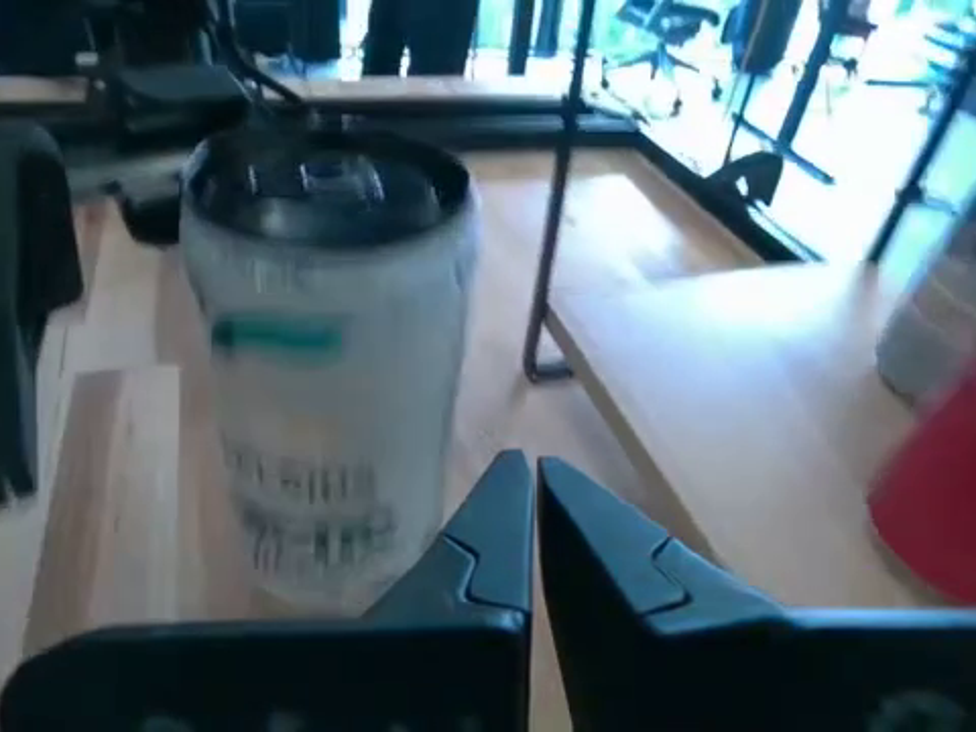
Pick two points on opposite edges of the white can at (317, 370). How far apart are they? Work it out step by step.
True span ≈ 12.9 cm
Edges: (298, 602), (337, 136)
Apparent span = sqrt((337 - 298)^2 + (602 - 136)^2) = 468 px
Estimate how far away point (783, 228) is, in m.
0.447
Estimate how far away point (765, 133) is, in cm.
315.8
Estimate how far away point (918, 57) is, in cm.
393.4
